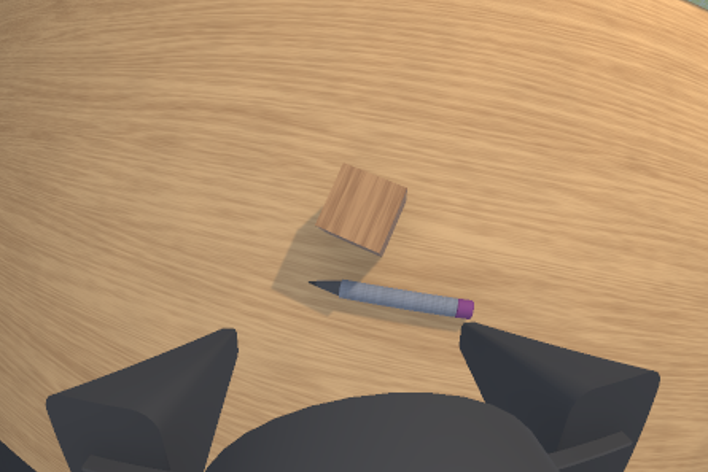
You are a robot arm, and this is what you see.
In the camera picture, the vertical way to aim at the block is up.
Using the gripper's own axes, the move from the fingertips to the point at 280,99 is 5.2cm left, 12.3cm up and 25.0cm forward.
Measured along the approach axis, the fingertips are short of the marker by 15.7cm.
